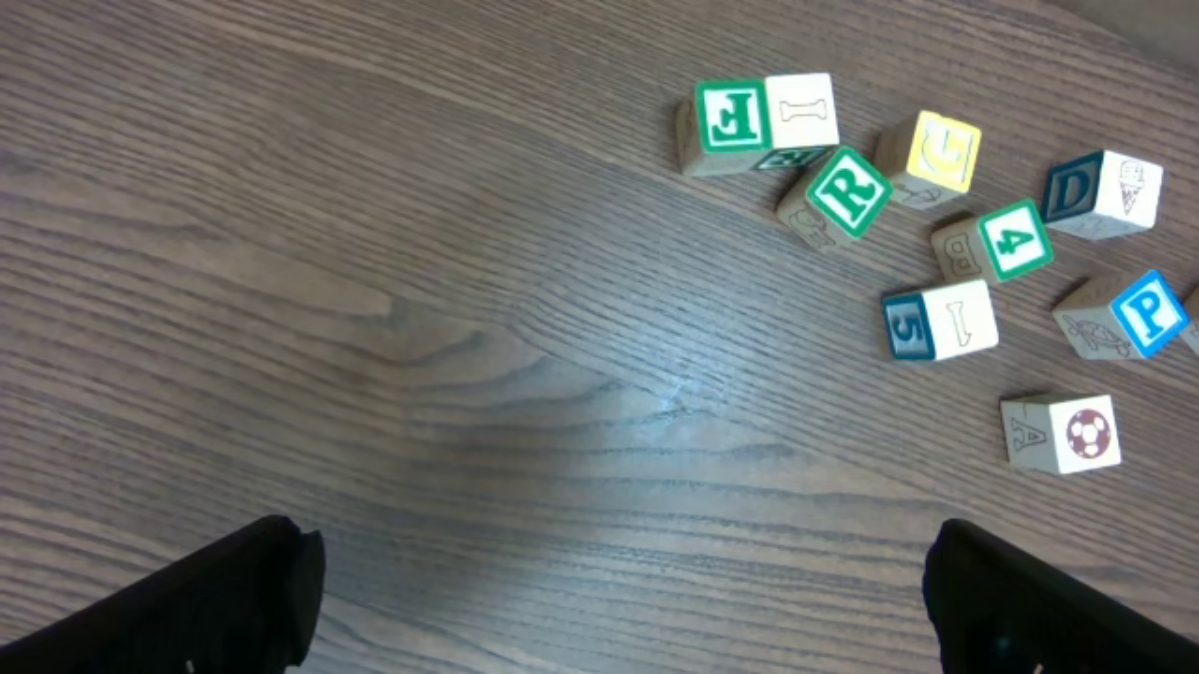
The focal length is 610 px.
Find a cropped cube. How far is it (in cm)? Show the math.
Location: (1100, 188)
Endpoints: (1093, 238), (1111, 151)
Span in pixels = sqrt((1111 - 1093)^2 + (238 - 151)^2) = 89 px
True span: about 4.1 cm
Depth = focal length * true span / span in pixels = 610 * 4.1 / 89 = 28.1 cm
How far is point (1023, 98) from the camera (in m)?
0.301
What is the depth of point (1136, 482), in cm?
29.8
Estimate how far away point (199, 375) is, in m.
0.241
